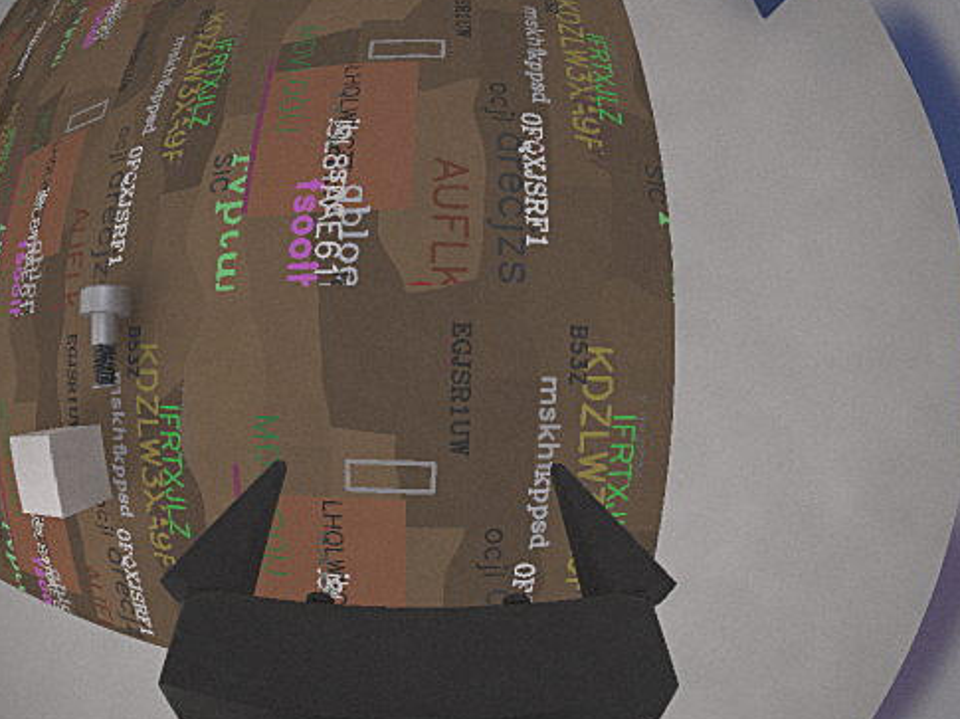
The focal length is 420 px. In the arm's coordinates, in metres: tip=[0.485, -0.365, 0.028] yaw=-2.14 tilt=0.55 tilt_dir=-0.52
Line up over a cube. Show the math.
Cube: at (60, 470)
Spot straight below the gripper: (425, 418)
Error right in the picture ≈ -0.236 m
Error up in the picture ≈ -0.036 m
Picture right, in the arm's axes = (cos(yaw), sin(yaw)) = (cos(-2.14), sin(-2.14)) = (-0.539, -0.842)
Picture up, in the arm's axes = (-sin(yaw), cos(yaw)) = (0.842, -0.539)
Move = error right * picture right + error up * picture up = -0.236 * (-0.539, -0.842) + (-0.036) * (0.842, -0.539) = (0.097, 0.218) m
Goal = tip + move = (0.485, -0.365) + (0.097, 0.218) = (0.582, -0.147) m
Length of the move = sqrt(0.097^2 + 0.218^2) = 0.239 m
Lined up to begin with (within 0.02 m)? 0.239 >= 0.02, so no
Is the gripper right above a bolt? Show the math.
Bolt: at (105, 325)
Spot straight below the gripper: (425, 418)
Error right in the picture ≈ -0.207 m
Error up in the picture ≈ 0.056 m
Picture right, in the arm's axes = (cos(yaw), sin(yaw)) = (cos(-2.14), sin(-2.14)) = (-0.539, -0.842)
Picture up, in the arm's axes = (-sin(yaw), cos(yaw)) = (0.842, -0.539)
Move = error right * picture right + error up * picture up = -0.207 * (-0.539, -0.842) + 0.056 * (0.842, -0.539) = (0.159, 0.144) m
Goal = tip + move = (0.485, -0.365) + (0.159, 0.144) = (0.644, -0.221) m
Length of the move = sqrt(0.159^2 + 0.144^2) = 0.215 m
Lined up (within 0.02 m)? 0.215 >= 0.02, so no
